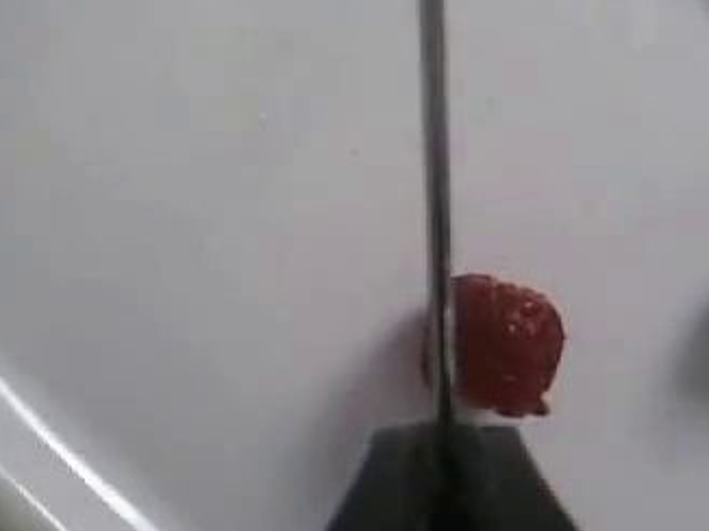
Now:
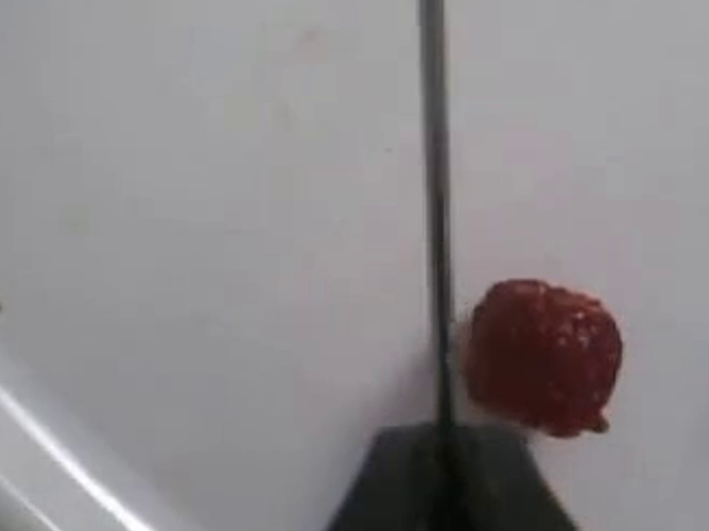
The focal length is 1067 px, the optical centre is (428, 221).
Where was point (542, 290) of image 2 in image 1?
[494, 283]
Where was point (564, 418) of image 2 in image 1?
[512, 402]
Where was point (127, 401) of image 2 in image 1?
[106, 380]
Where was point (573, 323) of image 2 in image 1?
[522, 312]
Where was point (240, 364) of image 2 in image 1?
[213, 348]
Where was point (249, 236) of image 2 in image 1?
[223, 229]
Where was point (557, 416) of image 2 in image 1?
[506, 400]
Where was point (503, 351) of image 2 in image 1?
[460, 337]
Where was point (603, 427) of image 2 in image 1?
[545, 411]
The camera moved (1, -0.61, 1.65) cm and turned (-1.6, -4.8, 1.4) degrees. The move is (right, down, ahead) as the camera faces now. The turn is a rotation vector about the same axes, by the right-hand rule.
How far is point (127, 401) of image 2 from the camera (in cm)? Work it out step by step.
Match in image 1: (106, 380)
Lens distortion: small
Corrected for the turn = (106, 380) rotated by (1.6, 4.8, -1.4) degrees = (206, 353)
Parallax in x = 206 - 127 = 79 px
Pixels from centre = 206 - 428 = -222 px
Depth = (focal length * move right - pixels from centre * move ahead) / parallax = (1067 * 1 - (-222) * 1.65) / 79 = (1067 - (-366.3)) / 79 = 1433.3 / 79 = 18.1 cm
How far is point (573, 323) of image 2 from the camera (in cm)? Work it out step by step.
Match in image 1: (522, 312)
Lens distortion: small
Corrected for the turn = (522, 312) rotated by (1.6, 4.8, -1.4) degrees = (615, 279)
Parallax in y = 279 - 323 = -44 px
Pixels from centre = 279 - 221 = 58 px
Depth = (focal length * move down - pixels from centre * move ahead) / parallax = (1067 * (-0.61) - 58 * 1.65) / (-44) = (-650.87 - 95.7) / (-44) = -746.57 / (-44) = 17.0 cm
